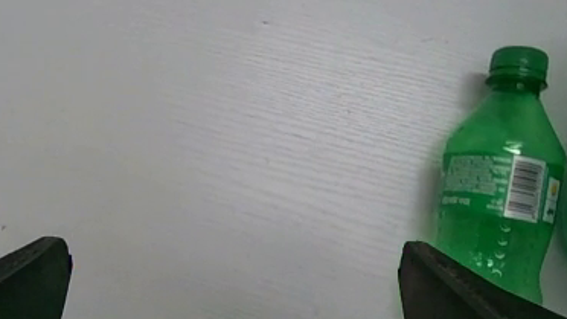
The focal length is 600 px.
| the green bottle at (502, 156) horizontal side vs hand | right |
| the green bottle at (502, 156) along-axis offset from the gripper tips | 12.2 centimetres |
